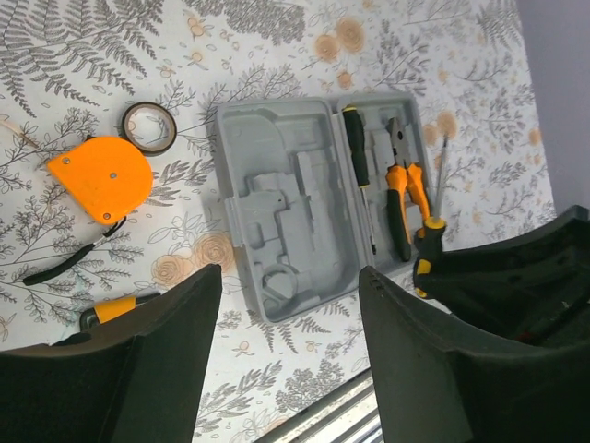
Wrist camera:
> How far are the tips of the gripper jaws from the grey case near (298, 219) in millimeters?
About 197 mm from the grey case.
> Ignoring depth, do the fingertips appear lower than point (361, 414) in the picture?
No.
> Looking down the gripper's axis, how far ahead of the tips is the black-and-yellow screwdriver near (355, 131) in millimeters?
Approximately 229 mm.
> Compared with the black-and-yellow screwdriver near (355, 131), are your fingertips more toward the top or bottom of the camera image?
The fingertips are nearer the bottom of the camera image than the black-and-yellow screwdriver near (355, 131).
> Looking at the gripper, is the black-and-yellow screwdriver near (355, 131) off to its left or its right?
Right for the black-and-yellow screwdriver near (355, 131).
